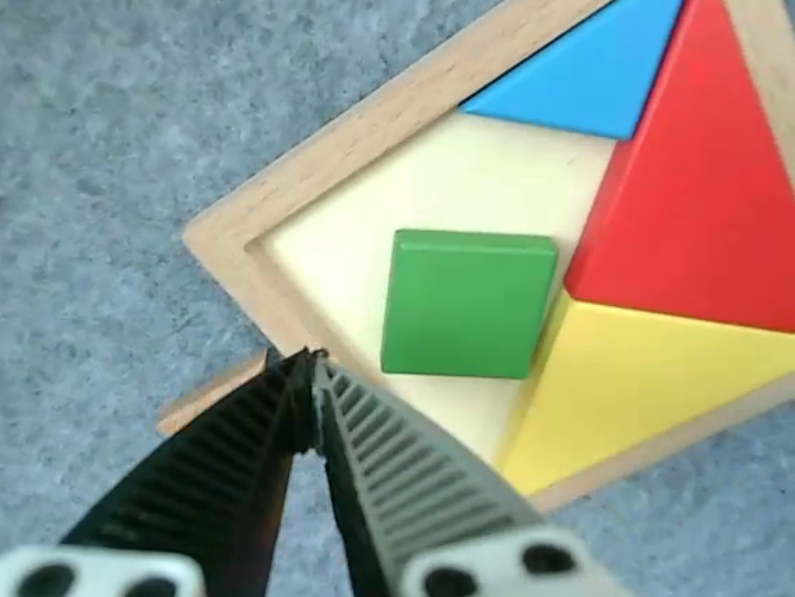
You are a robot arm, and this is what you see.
Need depth of the light blue triangle at [600, 66] from the camera. Report lengths in centimetres. Number only. 11.9
the square wooden tray at [362, 122] vs the yellow triangle at [642, 375], which is further away yellow triangle
How wide is the green square at [465, 302] from the gripper's point of view? Report lengths in centimetres. Number only. 3.7
What's the spatial distance between the green square at [465, 302] and the square wooden tray at [362, 122]? Report lengths in centimetres. Number only. 4.7
Estimate the camera's range to the green square at [465, 302]. Report lengths in centimetres. Number only. 14.1
